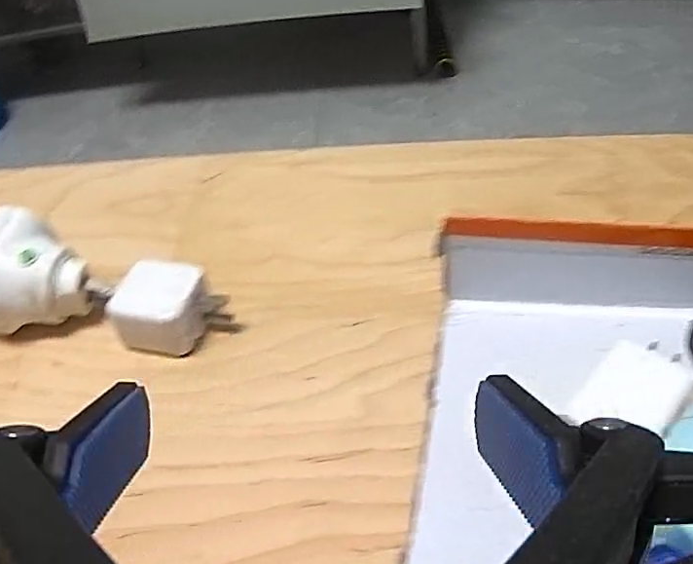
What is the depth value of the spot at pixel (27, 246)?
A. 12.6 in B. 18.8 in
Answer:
A
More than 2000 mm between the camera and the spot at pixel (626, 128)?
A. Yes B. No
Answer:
B
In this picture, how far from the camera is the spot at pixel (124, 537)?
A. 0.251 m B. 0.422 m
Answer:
A
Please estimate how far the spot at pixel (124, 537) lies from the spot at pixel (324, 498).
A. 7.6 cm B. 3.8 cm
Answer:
A
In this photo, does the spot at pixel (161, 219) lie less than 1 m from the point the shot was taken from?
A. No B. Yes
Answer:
B
